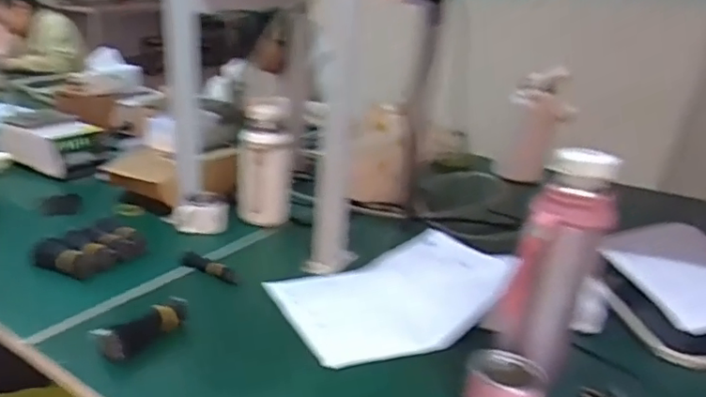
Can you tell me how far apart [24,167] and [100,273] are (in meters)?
0.599

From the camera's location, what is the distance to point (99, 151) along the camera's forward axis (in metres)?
1.281

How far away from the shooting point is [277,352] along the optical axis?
710mm

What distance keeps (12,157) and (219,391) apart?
90.9cm

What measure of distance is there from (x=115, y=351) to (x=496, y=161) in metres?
1.071

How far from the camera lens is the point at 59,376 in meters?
0.605

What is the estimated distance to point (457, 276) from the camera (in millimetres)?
855

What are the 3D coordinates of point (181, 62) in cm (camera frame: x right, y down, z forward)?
(-29.5, -23.0, 99.1)

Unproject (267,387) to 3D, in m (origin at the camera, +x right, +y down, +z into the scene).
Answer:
(-0.105, 0.232, 0.687)

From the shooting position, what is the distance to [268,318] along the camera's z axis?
2.533 ft

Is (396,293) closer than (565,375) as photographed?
No

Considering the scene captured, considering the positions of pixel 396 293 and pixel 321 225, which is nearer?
pixel 396 293

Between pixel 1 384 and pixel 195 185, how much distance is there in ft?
1.756

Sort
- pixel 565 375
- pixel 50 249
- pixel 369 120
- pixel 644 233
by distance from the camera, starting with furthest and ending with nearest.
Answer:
pixel 369 120, pixel 644 233, pixel 50 249, pixel 565 375

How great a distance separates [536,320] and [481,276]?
15.9cm

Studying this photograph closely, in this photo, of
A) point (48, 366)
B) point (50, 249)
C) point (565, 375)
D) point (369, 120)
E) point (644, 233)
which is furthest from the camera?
point (369, 120)

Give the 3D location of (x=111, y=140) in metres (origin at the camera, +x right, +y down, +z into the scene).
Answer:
(-0.565, -0.137, 1.308)

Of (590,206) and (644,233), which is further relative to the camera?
(644,233)

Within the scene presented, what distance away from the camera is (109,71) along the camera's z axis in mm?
1665

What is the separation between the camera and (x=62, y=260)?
815 millimetres

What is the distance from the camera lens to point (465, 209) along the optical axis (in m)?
1.167

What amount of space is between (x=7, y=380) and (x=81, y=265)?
1.227 ft

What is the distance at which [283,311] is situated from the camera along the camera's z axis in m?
0.795
